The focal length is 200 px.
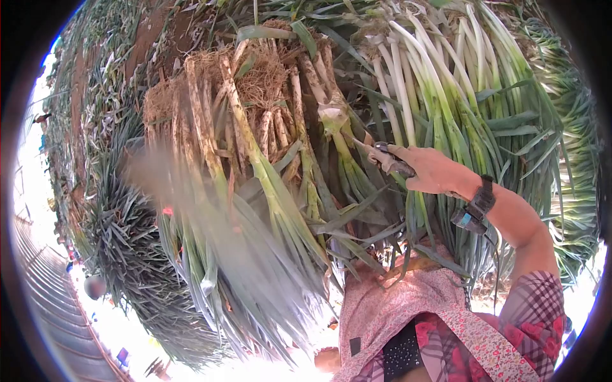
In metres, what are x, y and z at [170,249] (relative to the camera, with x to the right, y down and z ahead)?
(-0.499, 0.185, 0.539)

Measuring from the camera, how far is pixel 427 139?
1.397ft

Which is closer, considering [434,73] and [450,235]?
[434,73]

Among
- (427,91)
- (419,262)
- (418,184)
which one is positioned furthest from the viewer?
(419,262)

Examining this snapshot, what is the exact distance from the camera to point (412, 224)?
46.8cm

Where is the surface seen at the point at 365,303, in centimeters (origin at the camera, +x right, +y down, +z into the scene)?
(16.1, 32.7, 52.0)

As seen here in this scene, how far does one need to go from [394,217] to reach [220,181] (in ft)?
1.632

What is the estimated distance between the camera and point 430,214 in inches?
18.11

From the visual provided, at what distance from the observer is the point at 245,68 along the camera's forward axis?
0.366m

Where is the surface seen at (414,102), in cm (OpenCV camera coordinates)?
(27.9, -26.1, 44.6)

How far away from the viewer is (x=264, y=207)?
1.384 feet

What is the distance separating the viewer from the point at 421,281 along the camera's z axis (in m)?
0.470

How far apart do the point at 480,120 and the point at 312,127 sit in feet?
1.575

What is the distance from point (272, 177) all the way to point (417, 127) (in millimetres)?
411

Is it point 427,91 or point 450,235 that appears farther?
point 450,235

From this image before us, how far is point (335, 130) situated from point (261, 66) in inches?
9.39

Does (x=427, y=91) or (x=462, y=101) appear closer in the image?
(x=462, y=101)

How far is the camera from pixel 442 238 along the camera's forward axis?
1.610ft

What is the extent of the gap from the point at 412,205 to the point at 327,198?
0.737 ft

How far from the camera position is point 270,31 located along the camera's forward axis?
334mm

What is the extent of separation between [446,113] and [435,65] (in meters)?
0.154

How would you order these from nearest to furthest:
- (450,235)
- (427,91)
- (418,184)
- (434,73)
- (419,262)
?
1. (418,184)
2. (434,73)
3. (427,91)
4. (450,235)
5. (419,262)

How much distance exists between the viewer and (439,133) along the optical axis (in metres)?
0.383
